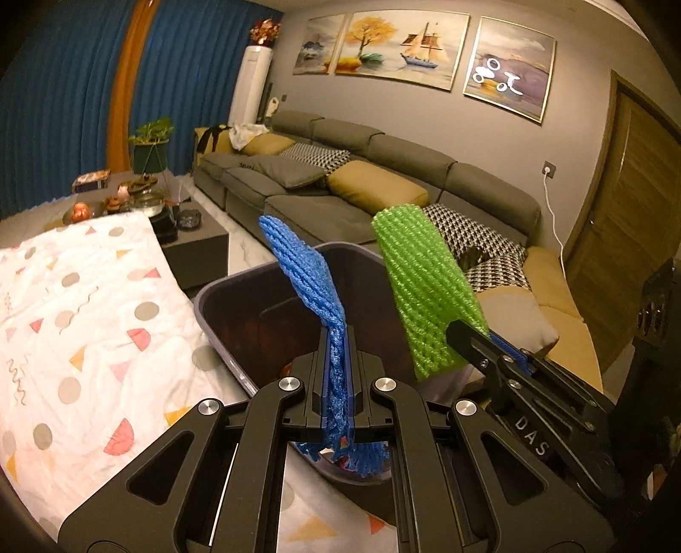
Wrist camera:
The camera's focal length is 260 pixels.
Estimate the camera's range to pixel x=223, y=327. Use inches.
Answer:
About 9.8 inches.
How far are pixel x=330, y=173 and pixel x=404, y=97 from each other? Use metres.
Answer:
About 0.902 metres.
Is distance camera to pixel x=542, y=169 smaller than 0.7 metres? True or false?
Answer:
False.
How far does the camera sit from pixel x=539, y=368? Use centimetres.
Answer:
About 11.8 centimetres.
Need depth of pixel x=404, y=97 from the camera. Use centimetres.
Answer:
About 165.8 centimetres.
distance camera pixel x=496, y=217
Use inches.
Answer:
About 52.7 inches.
